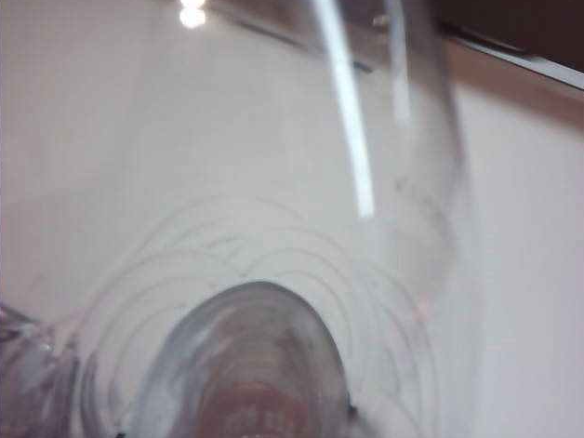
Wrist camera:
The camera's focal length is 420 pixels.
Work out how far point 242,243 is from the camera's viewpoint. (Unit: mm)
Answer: 264 mm
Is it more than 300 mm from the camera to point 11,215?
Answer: no
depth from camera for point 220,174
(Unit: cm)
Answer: 29.9 cm
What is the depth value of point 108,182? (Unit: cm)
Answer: 27.8 cm
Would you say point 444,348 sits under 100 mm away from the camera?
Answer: no
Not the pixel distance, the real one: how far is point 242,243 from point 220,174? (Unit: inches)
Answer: 2.4 in
